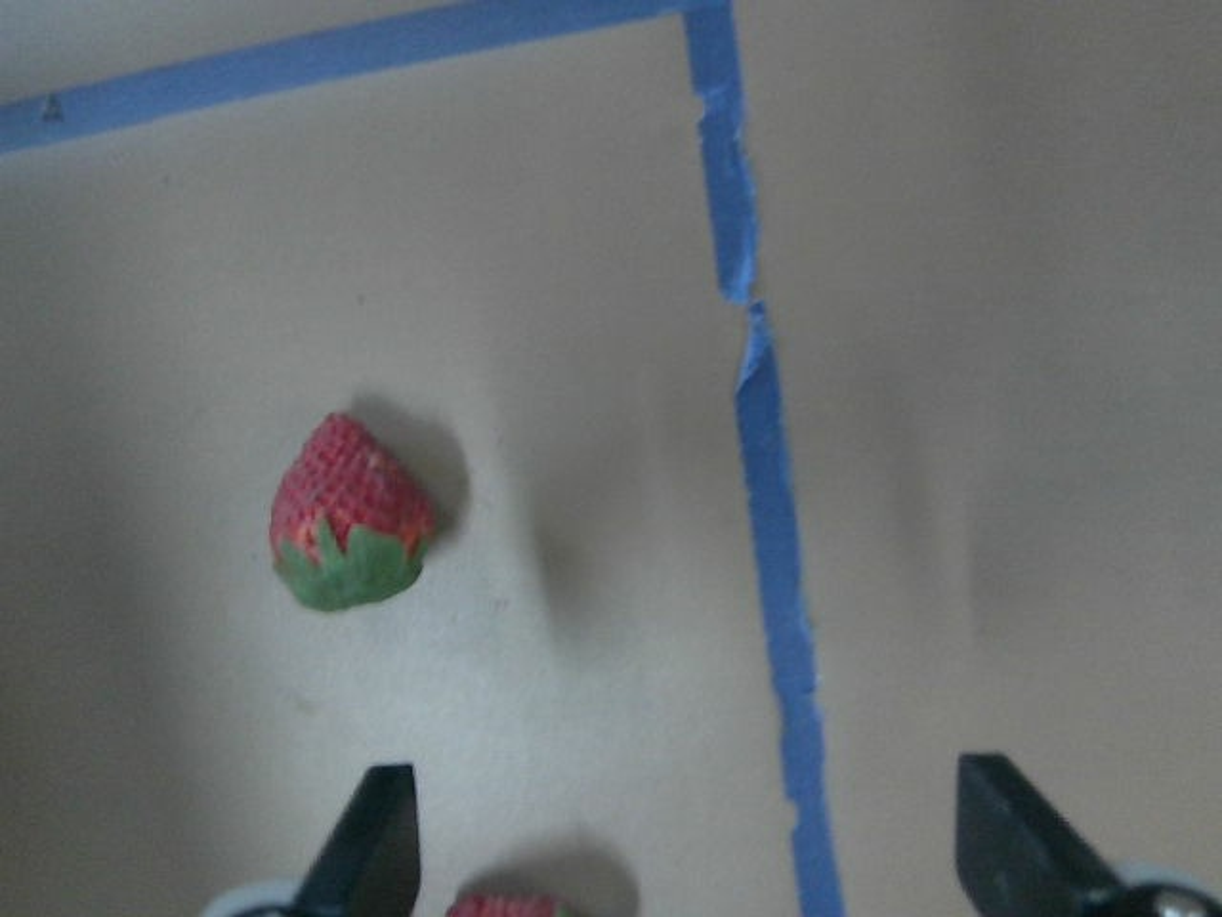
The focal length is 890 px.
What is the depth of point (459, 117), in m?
0.180
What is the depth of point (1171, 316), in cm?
17.8
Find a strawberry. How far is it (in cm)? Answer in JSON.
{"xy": [350, 533], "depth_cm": 16.7}
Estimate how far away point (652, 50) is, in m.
0.176
